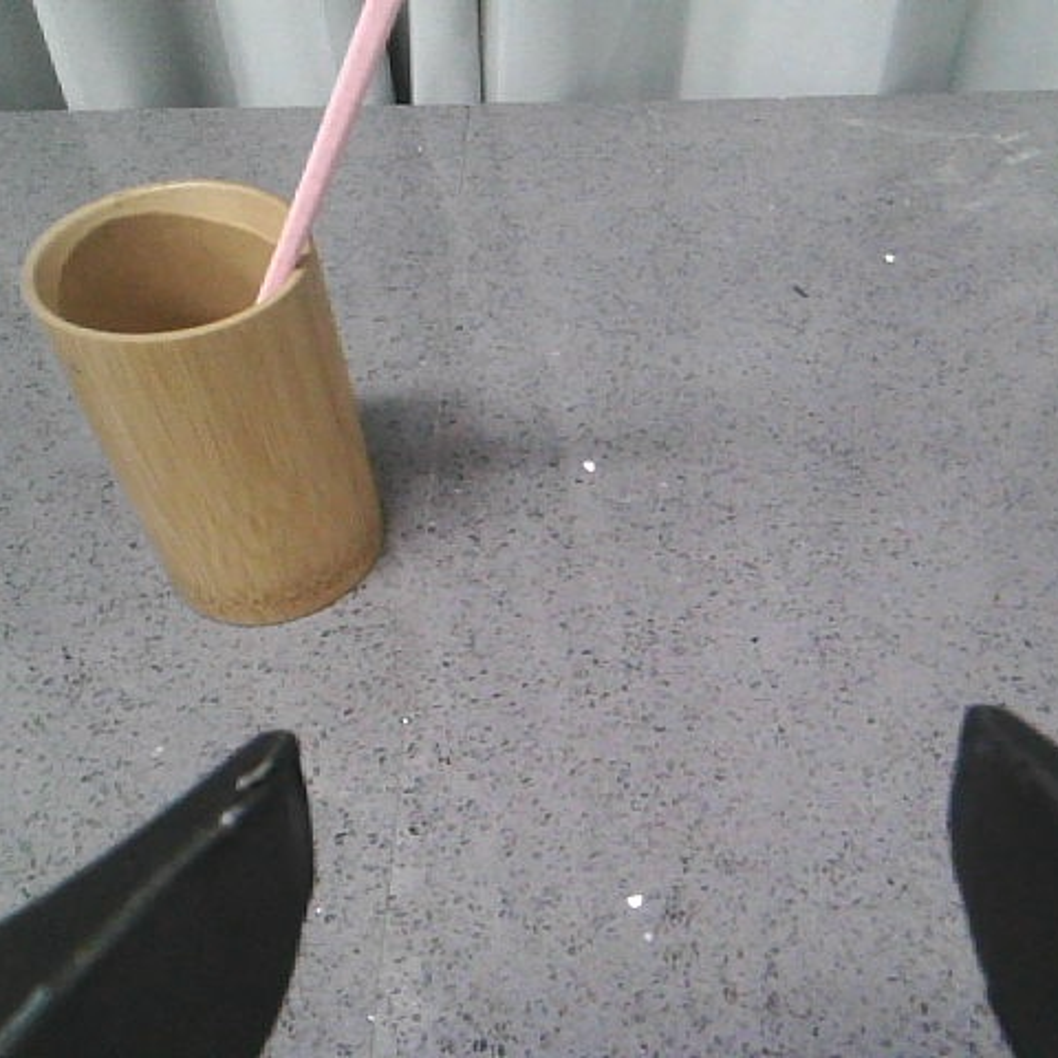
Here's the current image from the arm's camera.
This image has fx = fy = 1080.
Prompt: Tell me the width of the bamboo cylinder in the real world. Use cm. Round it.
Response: 8 centimeters

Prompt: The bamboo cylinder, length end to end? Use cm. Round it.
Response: around 15 centimeters

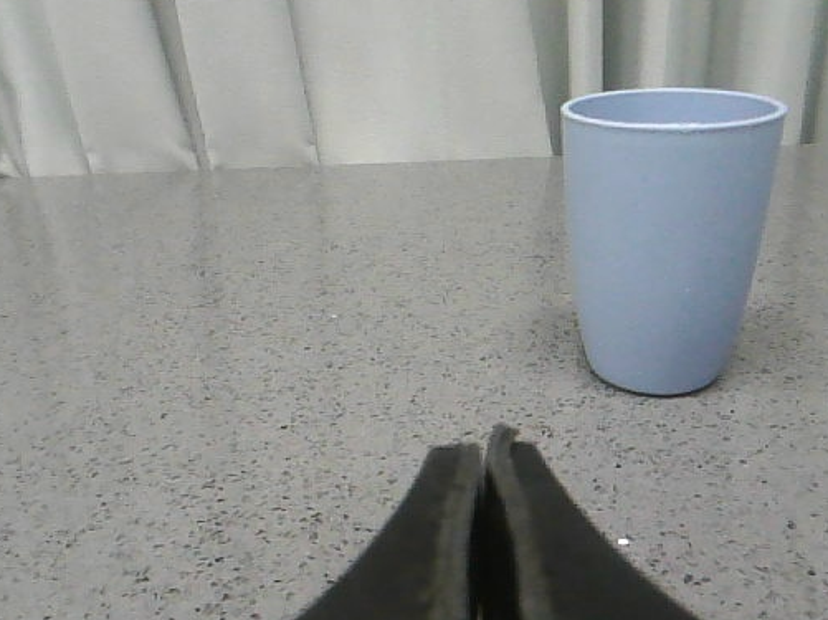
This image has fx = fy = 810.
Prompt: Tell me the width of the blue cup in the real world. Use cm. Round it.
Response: 7 centimeters

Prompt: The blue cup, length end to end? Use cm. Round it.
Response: around 12 centimeters

